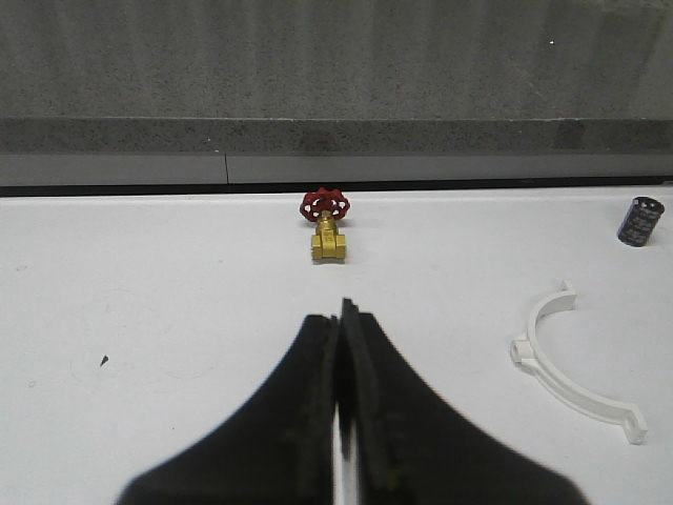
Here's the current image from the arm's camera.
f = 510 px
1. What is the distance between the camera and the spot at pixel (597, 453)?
Looks like 14.5 inches.
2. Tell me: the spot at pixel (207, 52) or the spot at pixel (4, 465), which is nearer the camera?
The spot at pixel (4, 465), it seems.
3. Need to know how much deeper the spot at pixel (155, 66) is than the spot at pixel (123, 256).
That's about 4.6 inches.
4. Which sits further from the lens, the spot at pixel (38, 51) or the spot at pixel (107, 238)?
I'd go with the spot at pixel (38, 51).
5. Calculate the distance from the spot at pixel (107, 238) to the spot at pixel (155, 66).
Best guess: 8.9 inches.
